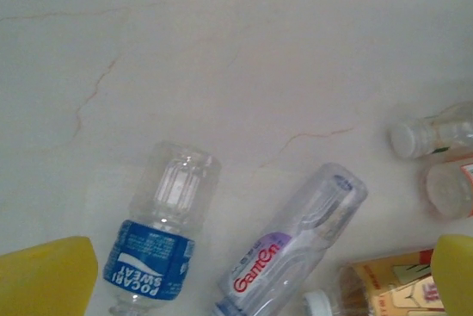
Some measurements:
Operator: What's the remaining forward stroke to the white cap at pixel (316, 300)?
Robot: ~12.1 cm.
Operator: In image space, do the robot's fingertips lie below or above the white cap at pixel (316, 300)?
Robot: Above.
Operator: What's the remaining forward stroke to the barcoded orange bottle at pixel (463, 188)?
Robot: ~19.5 cm.
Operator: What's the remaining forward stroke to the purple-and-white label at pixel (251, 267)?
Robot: ~12.6 cm.
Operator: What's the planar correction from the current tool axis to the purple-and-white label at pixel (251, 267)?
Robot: Left: 0.8 cm / down: 14.7 cm.
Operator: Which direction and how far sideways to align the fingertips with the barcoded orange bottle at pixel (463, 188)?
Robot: Right: 19.2 cm.
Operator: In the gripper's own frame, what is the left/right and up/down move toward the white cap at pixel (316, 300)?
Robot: Right: 4.5 cm / down: 17.8 cm.
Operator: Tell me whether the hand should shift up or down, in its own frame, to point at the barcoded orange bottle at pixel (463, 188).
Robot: Down.
